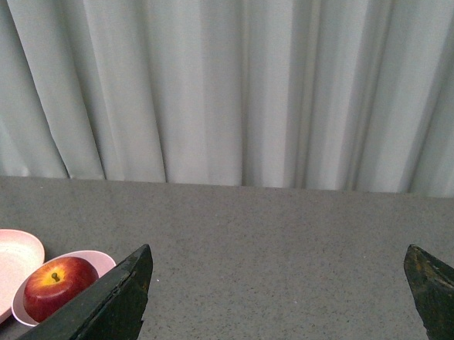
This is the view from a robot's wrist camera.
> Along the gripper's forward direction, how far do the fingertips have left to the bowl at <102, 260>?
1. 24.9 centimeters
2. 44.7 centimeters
1
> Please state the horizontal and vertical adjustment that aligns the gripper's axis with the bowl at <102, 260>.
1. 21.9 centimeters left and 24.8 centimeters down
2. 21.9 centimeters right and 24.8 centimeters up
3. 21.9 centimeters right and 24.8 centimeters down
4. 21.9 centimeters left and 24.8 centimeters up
1
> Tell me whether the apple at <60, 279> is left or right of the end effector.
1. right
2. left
2
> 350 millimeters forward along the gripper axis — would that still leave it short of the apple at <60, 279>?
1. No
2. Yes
1
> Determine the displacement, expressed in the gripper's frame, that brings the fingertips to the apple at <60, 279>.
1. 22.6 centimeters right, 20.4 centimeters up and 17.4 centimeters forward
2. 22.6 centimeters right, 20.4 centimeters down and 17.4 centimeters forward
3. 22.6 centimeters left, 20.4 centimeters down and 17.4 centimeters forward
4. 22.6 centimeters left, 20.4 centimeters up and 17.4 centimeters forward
3
